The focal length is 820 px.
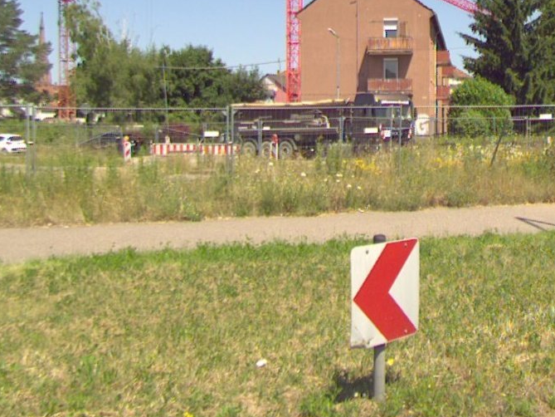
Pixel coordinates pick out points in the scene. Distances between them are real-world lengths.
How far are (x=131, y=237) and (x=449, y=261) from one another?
17.6 ft

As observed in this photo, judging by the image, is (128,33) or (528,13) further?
(128,33)

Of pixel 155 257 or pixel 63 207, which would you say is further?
pixel 63 207

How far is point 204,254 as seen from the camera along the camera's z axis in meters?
9.81

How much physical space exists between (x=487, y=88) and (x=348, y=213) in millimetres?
47625

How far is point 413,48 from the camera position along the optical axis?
5577cm

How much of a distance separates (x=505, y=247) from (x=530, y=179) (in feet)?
23.9

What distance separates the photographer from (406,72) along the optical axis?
61592mm

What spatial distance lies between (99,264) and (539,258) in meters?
4.76

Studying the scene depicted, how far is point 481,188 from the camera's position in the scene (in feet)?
51.9

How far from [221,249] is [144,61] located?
64.0m

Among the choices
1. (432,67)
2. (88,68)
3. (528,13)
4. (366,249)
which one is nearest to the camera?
(366,249)

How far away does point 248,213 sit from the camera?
579 inches

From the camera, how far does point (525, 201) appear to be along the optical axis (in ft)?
51.4

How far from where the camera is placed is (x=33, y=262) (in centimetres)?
985

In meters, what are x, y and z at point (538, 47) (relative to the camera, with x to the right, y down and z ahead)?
(20.73, -12.22, 62.65)

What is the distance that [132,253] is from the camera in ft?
33.1

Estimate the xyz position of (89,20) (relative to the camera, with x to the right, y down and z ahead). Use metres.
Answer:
(-15.72, -15.38, 71.76)

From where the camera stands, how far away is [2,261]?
32.6 feet

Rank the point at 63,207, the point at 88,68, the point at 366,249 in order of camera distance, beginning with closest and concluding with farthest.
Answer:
1. the point at 366,249
2. the point at 63,207
3. the point at 88,68

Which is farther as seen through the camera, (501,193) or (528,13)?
(528,13)

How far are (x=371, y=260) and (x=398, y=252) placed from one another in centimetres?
34

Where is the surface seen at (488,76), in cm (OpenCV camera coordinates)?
(1588, -955, 6015)
